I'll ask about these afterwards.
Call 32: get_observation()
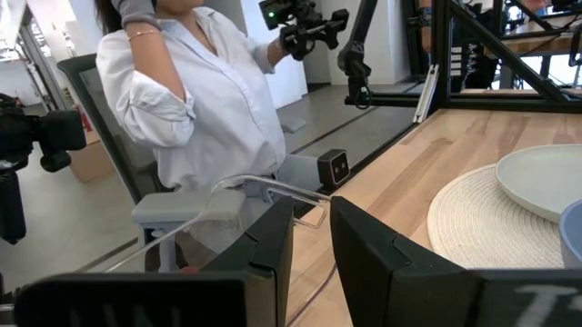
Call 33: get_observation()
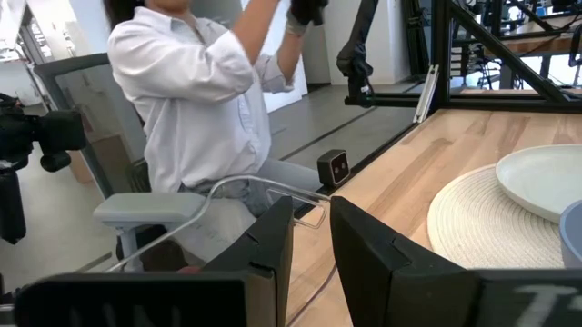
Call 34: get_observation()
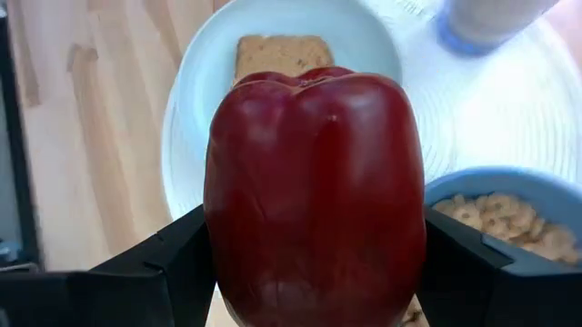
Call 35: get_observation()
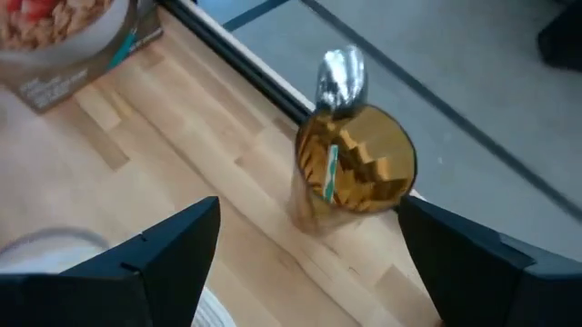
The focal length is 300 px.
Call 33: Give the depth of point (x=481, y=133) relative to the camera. About 0.586 metres from the camera.
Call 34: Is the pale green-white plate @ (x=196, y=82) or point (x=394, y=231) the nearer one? Going with point (x=394, y=231).
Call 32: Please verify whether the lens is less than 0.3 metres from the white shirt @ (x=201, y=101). nope
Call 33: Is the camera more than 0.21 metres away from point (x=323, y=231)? yep
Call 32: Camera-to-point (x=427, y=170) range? Roughly 0.488 metres.
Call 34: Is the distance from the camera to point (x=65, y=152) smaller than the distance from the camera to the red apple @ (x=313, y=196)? nope
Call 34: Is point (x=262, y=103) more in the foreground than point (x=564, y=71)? yep
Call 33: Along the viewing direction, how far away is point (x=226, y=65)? I'd say 0.557 metres.
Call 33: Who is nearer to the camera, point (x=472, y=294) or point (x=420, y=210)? Pretty sure it's point (x=472, y=294).
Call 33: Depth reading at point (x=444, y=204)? It's 0.385 metres away.
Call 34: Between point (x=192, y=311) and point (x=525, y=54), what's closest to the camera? Point (x=192, y=311) is closest.
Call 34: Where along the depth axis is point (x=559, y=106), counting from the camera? Approximately 0.244 metres.
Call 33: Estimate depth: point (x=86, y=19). Roughly 2.557 metres from the viewpoint.
